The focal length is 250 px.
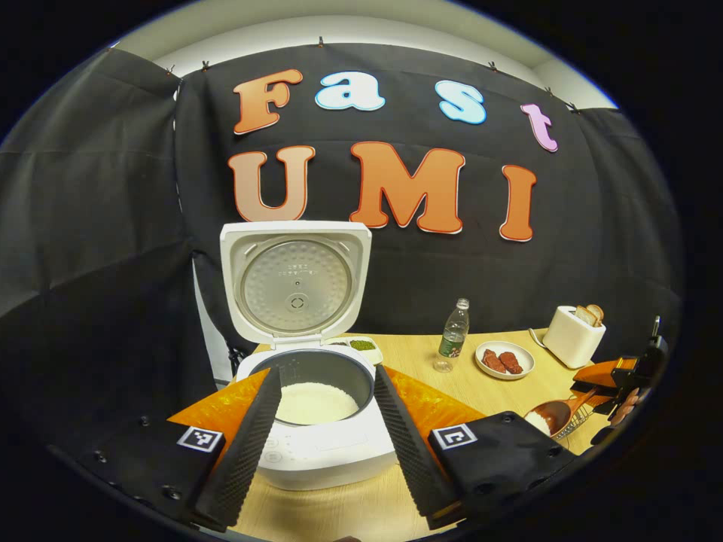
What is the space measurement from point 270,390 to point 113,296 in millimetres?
670

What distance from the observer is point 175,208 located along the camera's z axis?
2.260 ft

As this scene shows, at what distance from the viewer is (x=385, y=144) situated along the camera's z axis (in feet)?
2.11

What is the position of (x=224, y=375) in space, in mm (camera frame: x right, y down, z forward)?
(-733, 659, 1054)

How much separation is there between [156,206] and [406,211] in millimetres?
833

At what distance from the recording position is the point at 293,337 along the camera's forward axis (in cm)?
43.0

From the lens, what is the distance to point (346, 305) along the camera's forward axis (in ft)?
1.45

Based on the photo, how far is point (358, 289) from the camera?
0.43 meters

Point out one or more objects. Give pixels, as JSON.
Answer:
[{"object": "lid-up rice cooker", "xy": [318, 421]}]

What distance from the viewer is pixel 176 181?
0.69 m

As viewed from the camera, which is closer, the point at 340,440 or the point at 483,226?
the point at 340,440

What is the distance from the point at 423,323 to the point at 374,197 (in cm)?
49.7

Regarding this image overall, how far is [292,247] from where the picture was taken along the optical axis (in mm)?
351

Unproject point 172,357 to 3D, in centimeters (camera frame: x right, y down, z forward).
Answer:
(-71.9, 38.6, 66.6)

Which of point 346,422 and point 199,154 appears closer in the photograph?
point 346,422

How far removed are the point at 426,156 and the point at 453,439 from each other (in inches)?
29.87

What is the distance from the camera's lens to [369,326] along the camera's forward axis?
0.83m

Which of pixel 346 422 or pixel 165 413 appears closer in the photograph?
pixel 346 422
